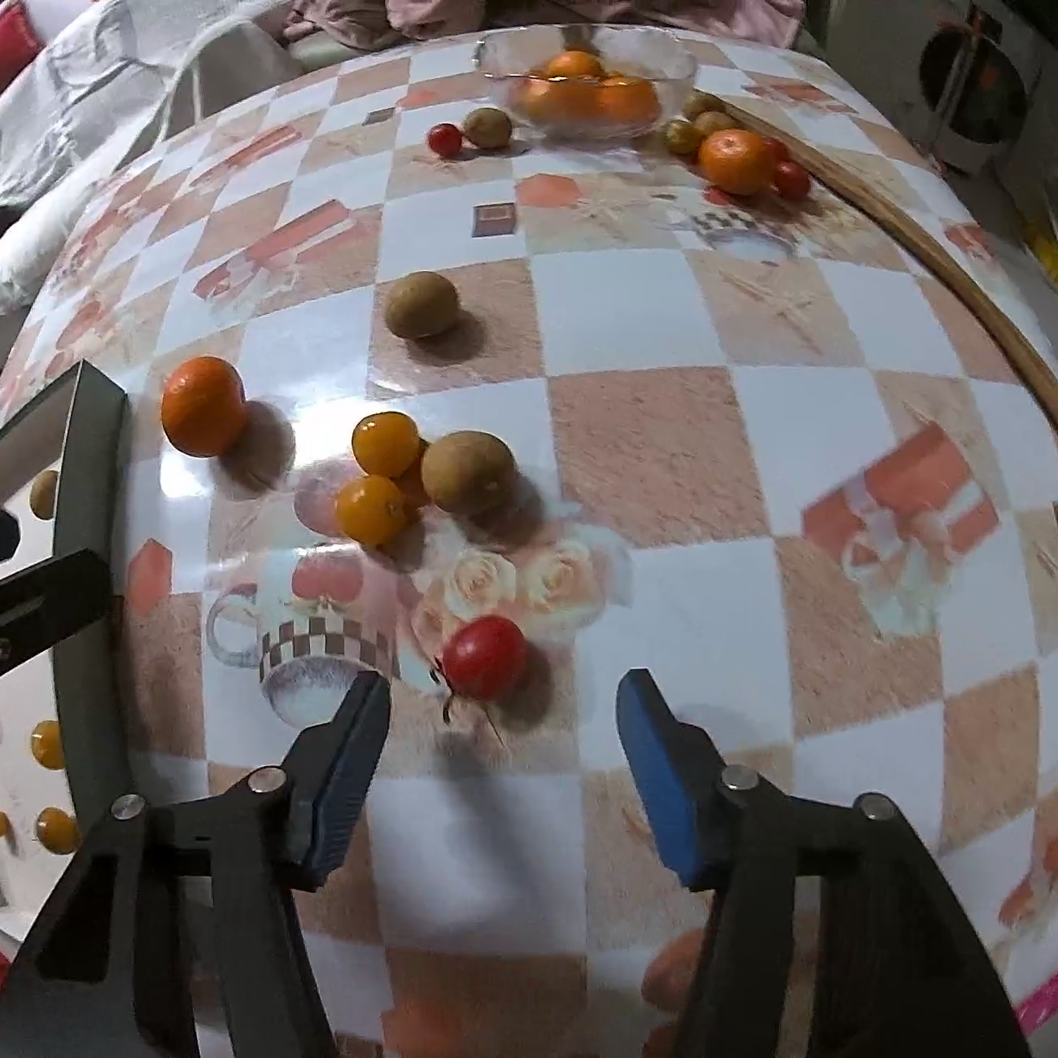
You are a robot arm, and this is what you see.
width of the red cherry tomato @ (x=486, y=656)? Answer in a sentence.
The estimated width of the red cherry tomato @ (x=486, y=656) is 0.024 meters.

